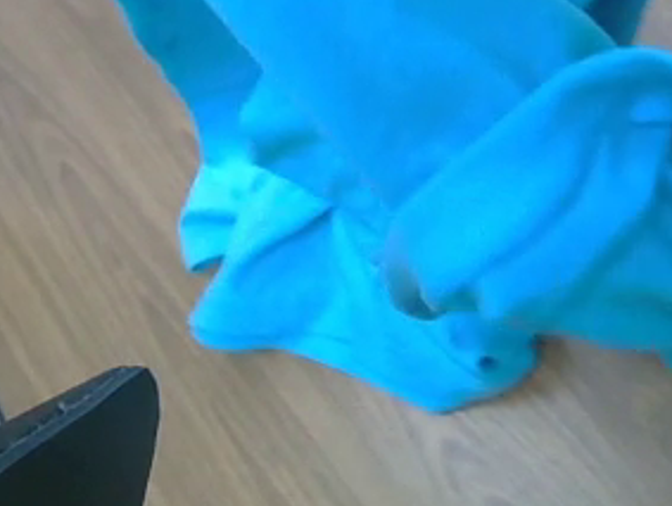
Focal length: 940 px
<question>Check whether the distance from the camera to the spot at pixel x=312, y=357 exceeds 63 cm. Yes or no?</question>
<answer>no</answer>
